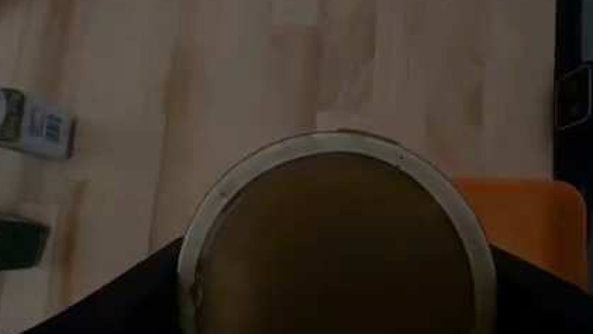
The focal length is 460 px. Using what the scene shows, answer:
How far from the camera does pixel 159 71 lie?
0.426 metres

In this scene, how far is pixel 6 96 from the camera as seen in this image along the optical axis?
33.2 cm

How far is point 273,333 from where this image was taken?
0.082m

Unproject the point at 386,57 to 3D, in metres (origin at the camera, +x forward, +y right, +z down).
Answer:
(0.408, 0.079, -0.096)

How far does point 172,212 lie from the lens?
403 mm

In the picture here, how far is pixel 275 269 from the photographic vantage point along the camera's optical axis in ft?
0.275

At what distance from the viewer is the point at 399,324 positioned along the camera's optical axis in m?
0.082

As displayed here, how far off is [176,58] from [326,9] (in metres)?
0.145

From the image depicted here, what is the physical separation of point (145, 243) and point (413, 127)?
256mm

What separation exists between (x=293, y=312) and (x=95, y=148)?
38.8cm

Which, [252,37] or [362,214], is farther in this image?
[252,37]

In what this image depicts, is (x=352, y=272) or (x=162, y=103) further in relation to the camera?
(x=162, y=103)

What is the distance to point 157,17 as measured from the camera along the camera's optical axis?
17.13 inches

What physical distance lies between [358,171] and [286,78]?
0.338 meters

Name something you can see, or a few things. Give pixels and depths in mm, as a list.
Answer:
- tan-brown lid [335,281]: 84 mm

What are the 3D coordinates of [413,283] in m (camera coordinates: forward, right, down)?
(0.083, 0.021, 0.021)

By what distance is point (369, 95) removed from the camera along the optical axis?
0.404 meters

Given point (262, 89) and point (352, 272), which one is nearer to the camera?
point (352, 272)
